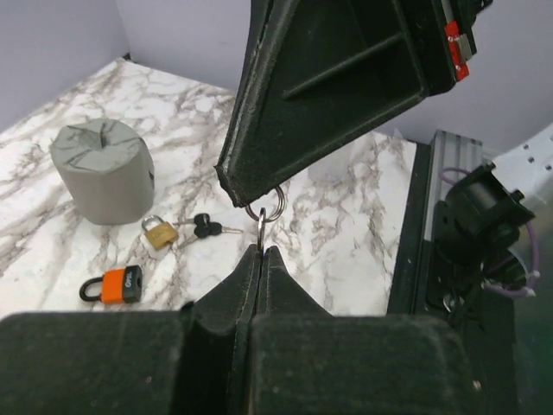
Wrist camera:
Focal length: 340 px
Input: Camera distance of the grey roll at pixel (102, 160) (mm)? A rough figure will do. Say it as you would aloud.
Output: Four hundred eleven millimetres.
Input: Camera distance of the brass padlock at pixel (160, 235) (mm)? A rough figure will do. Say it as you would aloud.
Output: Four hundred seventy-two millimetres.
Input: Camera distance of the orange padlock at pixel (122, 284) (mm)? A rough figure will do. Say it as you would aloud.
Output: Four hundred eight millimetres.
Input: Width of the brass padlock at pixel (160, 235) please. I need it in mm. A rough figure will do. Say it as you would aloud.
Output: Thirty-six millimetres.
